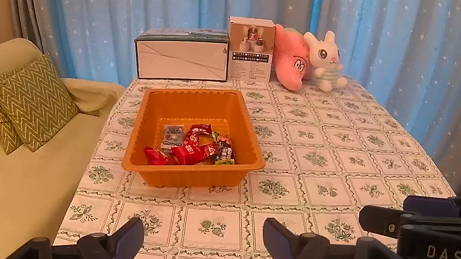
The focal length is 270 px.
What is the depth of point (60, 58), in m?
1.287
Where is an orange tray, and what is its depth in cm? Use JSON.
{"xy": [219, 108], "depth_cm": 60.0}
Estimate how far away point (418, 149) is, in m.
0.546
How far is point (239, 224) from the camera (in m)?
0.386
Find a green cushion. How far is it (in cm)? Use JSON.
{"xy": [34, 98], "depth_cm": 103.7}
